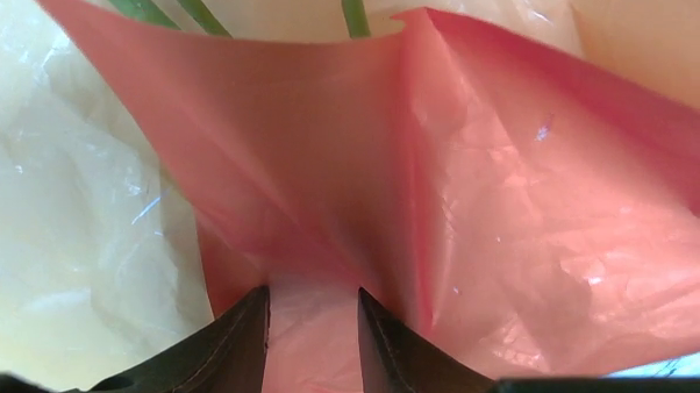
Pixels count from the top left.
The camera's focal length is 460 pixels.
am I lined up on the green stem at (202, 19) to within 3.5 cm
Answer: No.
The green stem at (202, 19) — how far ahead of the fingertips along the approach axis? Tell me briefly.
Answer: 3.3 cm.
